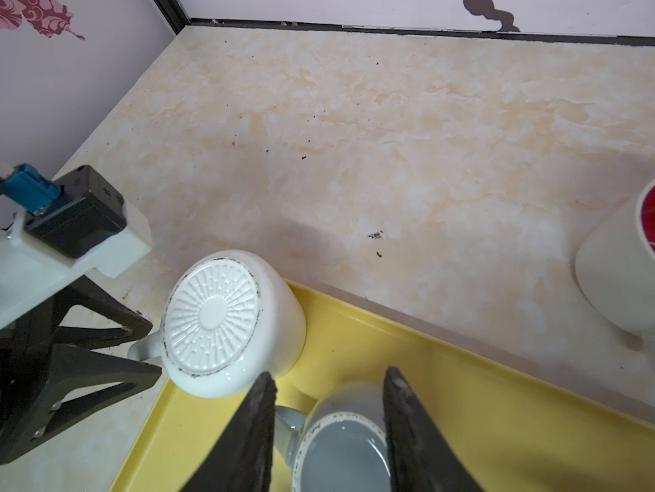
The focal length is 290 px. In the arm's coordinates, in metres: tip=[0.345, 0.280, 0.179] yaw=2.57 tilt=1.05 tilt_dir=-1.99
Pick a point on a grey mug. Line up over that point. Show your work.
Grey mug: pixel (341, 449)
Spot straight below the gripper: (361, 400)
Error right in the image ≈ -0.009 m
Error up in the image ≈ -0.019 m
Image right, in the arm's axes = (cos(yaw), sin(yaw)) = (cos(2.57), sin(2.57)) = (-0.841, 0.541)
Image up, in the arm's axes = (-sin(yaw), cos(yaw)) = (-0.541, -0.841)
Move = error right · image right + error up · image up = -0.009 · (-0.841, 0.541) + (-0.019) · (-0.541, -0.841) = (0.018, 0.011) m
Target = tip + move = (0.345, 0.280) + (0.018, 0.011) = (0.363, 0.291) m
Distance to move = √(0.018² + 0.011²) = 0.021 m
Already lined up (within 0.02 m)? 0.021 ≥ 0.02, so no
